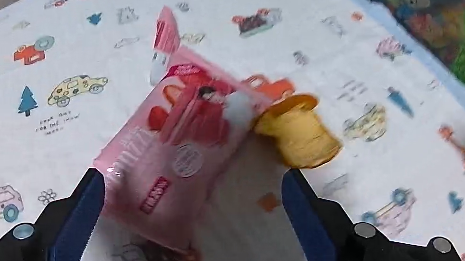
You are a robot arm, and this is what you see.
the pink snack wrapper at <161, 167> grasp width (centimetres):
6
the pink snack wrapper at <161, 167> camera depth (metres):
0.15
